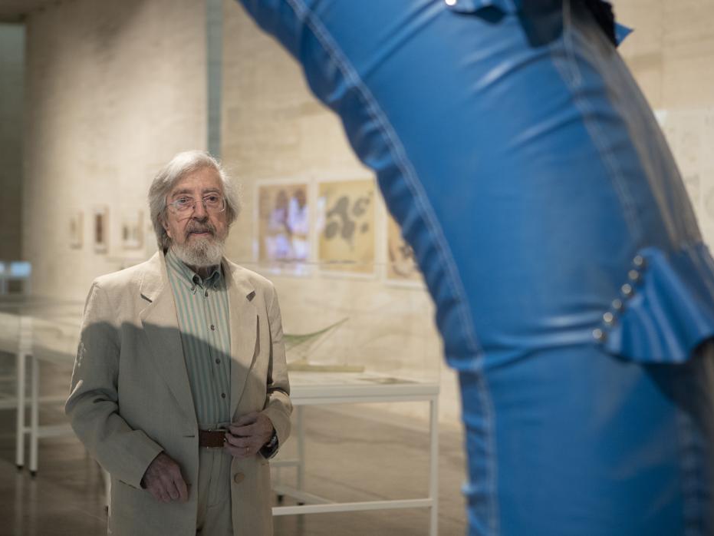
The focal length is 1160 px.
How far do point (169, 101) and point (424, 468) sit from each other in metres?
9.70

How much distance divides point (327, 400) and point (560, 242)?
16.4 ft

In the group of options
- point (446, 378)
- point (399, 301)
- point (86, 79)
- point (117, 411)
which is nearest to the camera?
point (117, 411)

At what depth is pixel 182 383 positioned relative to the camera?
3.19 m

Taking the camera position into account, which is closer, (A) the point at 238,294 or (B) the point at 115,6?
(A) the point at 238,294

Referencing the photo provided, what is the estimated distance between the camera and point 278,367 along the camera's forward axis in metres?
3.56

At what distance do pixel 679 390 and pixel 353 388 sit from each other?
5.06 m

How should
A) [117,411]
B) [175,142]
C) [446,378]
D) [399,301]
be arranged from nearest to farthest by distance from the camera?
[117,411]
[399,301]
[446,378]
[175,142]

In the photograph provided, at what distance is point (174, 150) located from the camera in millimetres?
16686

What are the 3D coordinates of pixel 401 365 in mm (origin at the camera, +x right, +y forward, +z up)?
(258, 6759, -567)

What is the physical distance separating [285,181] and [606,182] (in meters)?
11.8

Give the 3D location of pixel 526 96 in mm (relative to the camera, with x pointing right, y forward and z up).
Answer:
(224, 1548, 227)

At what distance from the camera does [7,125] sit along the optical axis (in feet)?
115

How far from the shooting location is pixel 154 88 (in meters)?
17.4

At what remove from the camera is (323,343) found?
6.85m

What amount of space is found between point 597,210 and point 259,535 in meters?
2.03

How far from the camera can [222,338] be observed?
10.9 feet

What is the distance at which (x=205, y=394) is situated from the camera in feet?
10.7

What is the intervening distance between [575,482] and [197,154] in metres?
2.05

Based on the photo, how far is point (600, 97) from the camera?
1.60 meters

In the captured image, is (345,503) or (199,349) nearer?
(199,349)

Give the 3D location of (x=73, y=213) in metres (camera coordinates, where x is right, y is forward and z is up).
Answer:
(-5.16, 20.99, 1.00)

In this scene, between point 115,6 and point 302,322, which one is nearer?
point 302,322
